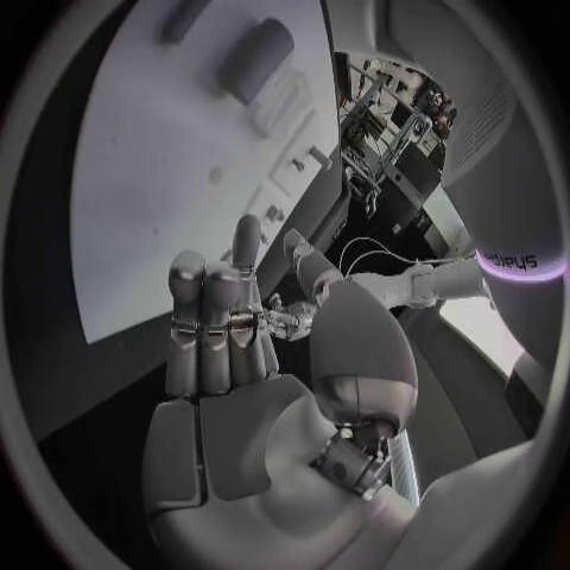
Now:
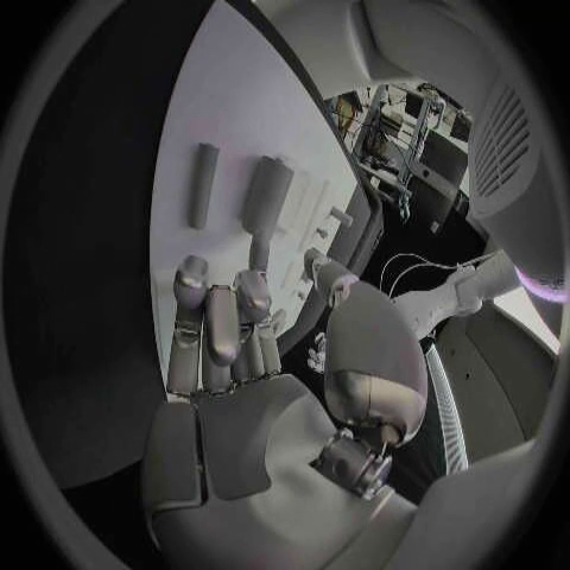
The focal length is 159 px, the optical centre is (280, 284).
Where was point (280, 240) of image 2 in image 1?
[254, 143]
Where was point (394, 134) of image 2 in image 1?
[376, 135]
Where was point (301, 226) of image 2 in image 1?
[279, 142]
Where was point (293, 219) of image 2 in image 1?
[274, 125]
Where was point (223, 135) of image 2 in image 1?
out of view
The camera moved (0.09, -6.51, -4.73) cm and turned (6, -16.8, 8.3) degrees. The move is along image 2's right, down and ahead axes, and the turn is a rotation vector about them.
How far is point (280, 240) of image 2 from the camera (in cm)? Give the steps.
Same point in image 1: (254, 143)
Lens distortion: too large to triangulate
Depth ≈ 22.5 cm
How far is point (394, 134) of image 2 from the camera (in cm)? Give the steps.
Same point in image 1: (376, 135)
Lens distortion: too large to triangulate
Depth ≈ 83.0 cm
